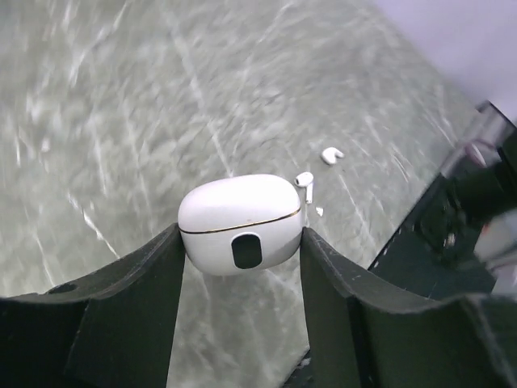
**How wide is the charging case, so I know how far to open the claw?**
5.1 cm

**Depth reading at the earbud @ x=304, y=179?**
31.4 cm

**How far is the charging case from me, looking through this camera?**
12.8 cm

